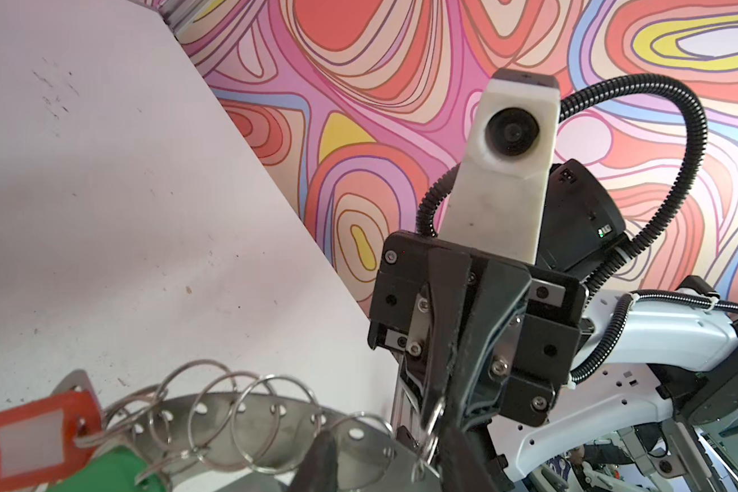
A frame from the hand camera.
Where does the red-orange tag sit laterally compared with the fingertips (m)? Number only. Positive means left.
0.10
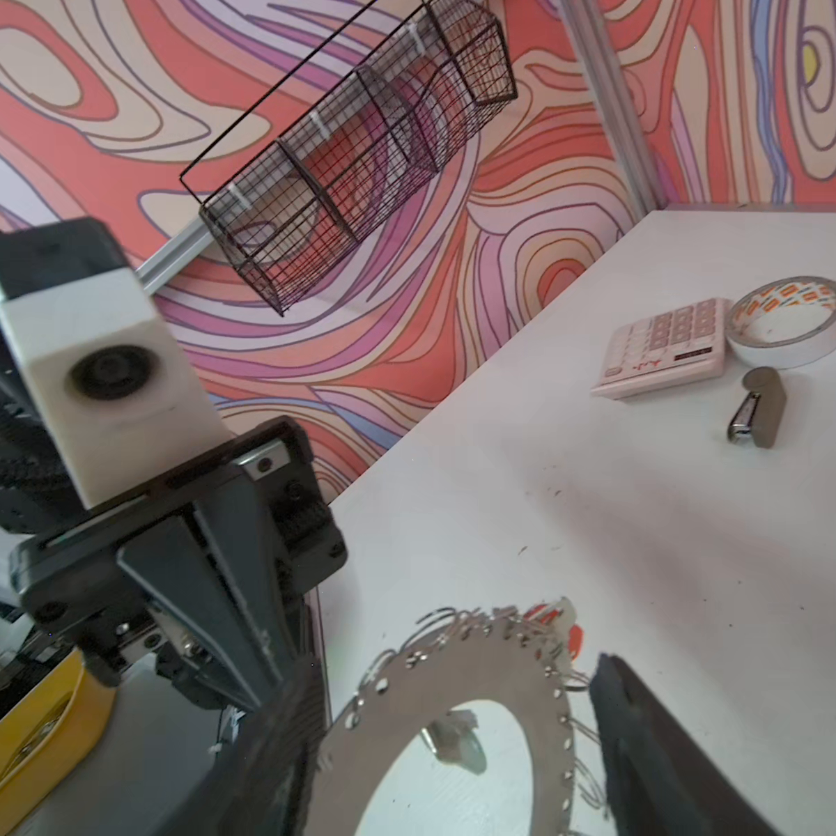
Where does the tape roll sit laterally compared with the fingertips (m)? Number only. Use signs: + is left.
-0.29
